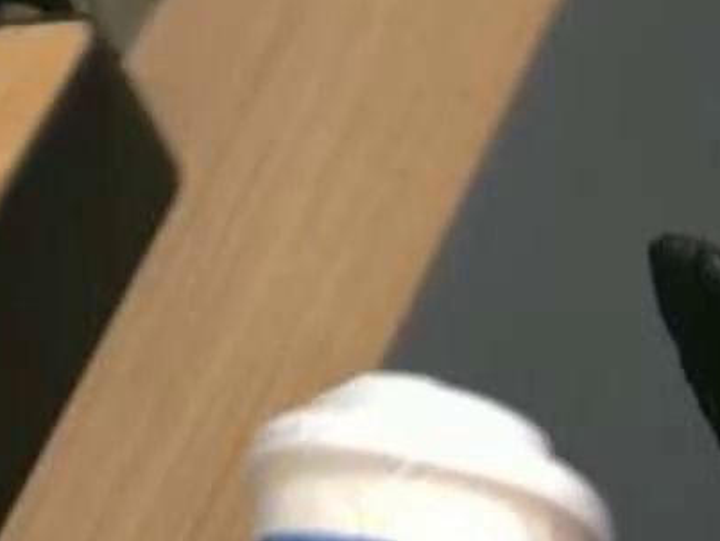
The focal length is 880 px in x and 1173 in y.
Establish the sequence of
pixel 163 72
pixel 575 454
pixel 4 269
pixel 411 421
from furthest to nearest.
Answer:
1. pixel 163 72
2. pixel 4 269
3. pixel 575 454
4. pixel 411 421

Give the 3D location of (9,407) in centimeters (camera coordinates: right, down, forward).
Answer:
(-15.1, 4.5, 36.0)

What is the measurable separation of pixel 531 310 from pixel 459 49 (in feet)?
0.351

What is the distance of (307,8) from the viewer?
1.439 ft

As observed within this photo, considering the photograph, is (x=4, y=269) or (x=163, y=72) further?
(x=163, y=72)

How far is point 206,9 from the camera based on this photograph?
481 mm

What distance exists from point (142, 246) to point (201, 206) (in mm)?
32

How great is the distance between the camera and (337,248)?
35.8 cm

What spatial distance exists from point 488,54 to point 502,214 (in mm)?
64

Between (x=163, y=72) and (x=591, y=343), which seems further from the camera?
(x=163, y=72)

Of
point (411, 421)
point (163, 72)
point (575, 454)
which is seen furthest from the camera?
point (163, 72)

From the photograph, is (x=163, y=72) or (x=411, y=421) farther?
(x=163, y=72)

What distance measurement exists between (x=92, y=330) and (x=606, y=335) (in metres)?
0.221

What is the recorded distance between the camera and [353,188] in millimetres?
369

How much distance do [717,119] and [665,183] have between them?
0.023 m

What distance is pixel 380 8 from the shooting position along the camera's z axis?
0.412 metres

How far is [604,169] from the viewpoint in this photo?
0.320m

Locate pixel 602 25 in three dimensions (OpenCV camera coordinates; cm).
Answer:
(9.0, -7.0, 34.8)

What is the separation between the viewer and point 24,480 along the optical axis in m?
0.373

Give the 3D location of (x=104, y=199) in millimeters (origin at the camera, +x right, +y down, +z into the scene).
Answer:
(-117, -24, 385)

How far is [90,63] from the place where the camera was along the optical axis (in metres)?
0.371

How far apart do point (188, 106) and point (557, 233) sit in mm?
212

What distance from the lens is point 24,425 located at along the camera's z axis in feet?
1.205
